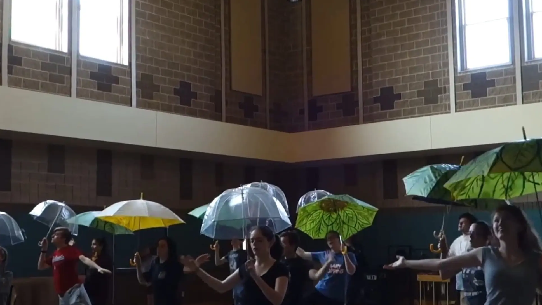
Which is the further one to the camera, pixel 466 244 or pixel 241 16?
pixel 241 16

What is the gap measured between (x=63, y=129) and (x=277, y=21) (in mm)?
6710

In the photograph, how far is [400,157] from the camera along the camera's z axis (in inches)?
644

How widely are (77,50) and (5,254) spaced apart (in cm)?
697

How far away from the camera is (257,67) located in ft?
56.8

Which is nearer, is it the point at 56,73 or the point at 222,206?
the point at 222,206

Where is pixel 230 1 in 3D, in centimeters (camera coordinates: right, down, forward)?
(-89, -334, 1679)

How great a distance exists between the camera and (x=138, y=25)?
14.9 metres

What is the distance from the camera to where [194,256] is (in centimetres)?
1622

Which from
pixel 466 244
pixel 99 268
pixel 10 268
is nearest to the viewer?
pixel 466 244

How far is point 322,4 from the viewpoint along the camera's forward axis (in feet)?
57.1

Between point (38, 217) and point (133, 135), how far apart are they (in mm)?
3238

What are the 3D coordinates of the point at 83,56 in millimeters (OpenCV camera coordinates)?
(-3478, -1772, 14042)

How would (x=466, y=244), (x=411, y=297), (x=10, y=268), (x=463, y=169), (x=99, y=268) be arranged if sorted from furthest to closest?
(x=411, y=297) > (x=10, y=268) > (x=99, y=268) > (x=466, y=244) > (x=463, y=169)

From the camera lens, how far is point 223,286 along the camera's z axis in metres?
5.46

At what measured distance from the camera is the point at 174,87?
50.7 ft

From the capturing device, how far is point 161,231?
627 inches

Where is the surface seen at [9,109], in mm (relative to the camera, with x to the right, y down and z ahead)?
(-4258, -694, 12309)

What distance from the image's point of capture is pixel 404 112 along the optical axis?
15911mm

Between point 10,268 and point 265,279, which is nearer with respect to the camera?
point 265,279

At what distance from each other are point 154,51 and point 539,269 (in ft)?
38.8

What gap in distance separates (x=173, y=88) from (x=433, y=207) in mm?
6123

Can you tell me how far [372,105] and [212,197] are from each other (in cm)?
404
